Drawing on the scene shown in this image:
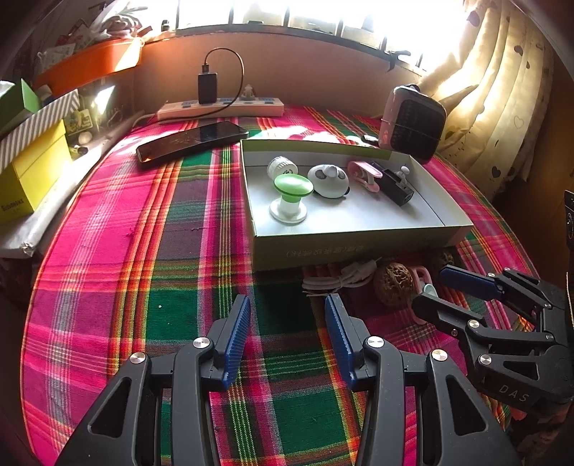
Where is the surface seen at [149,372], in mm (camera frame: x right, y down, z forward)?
(-50, 47, 59)

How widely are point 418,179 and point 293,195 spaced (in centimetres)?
20.8

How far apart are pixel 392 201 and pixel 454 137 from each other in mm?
561

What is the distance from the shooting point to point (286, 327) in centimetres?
13.3

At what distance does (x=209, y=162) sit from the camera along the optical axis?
24.5 centimetres

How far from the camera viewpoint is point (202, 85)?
1.062 ft

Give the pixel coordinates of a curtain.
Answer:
[502, 90]

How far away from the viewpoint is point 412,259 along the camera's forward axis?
185 mm

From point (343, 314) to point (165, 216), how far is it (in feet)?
0.561

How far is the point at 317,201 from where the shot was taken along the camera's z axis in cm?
21.6

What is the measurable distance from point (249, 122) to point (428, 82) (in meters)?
0.524

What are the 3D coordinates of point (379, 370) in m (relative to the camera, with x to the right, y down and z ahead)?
(0.031, 0.043, 0.061)

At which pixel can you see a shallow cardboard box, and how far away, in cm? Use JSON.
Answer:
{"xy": [344, 247], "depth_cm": 15.4}

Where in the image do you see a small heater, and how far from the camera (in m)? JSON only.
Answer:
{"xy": [413, 122], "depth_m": 0.285}

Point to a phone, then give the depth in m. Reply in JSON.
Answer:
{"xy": [192, 143], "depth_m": 0.254}

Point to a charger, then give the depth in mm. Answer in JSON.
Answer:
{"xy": [207, 88], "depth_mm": 332}

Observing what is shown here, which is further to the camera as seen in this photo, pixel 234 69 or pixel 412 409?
pixel 234 69

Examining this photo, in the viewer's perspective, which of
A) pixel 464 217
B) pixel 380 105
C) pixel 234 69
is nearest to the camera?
pixel 464 217

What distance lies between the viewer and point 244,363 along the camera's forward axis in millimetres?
115

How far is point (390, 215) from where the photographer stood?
0.222m

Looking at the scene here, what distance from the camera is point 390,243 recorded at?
165 millimetres

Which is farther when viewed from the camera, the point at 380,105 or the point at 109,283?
the point at 380,105
